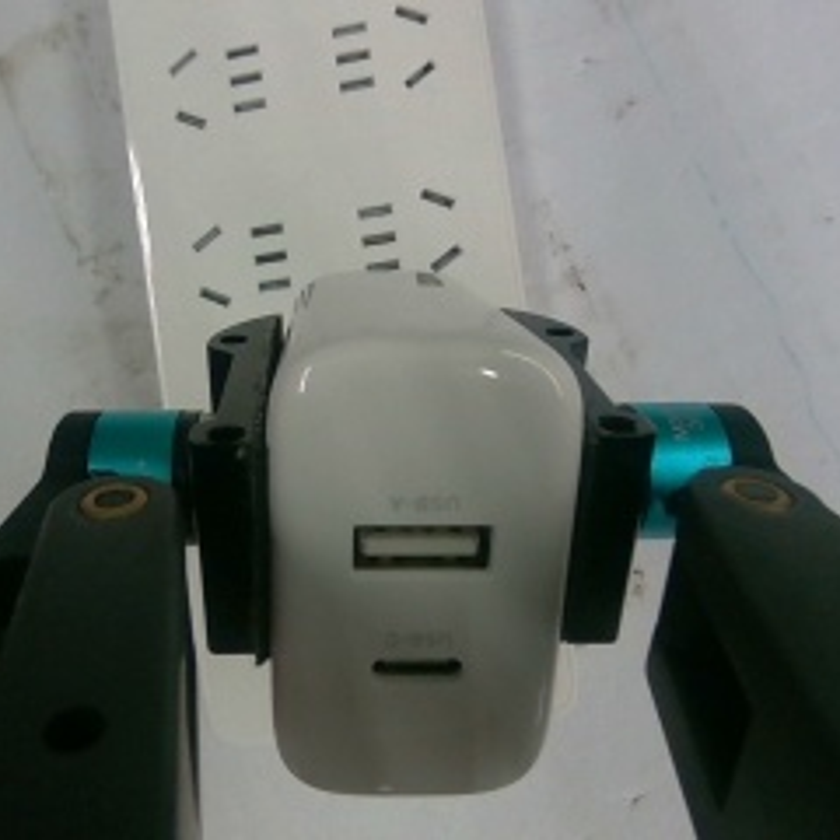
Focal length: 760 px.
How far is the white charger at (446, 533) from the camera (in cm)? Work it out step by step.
Real span: about 3.2 cm
Edge pixels: (274, 533), (568, 533)
Span in the image = 568 - 274 = 294 px
Depth = focal length * real span / span in the image = 760 * 3.2 / 294 = 8.3 cm
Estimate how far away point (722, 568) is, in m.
0.068
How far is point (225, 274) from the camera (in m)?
0.177
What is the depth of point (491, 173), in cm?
16.9
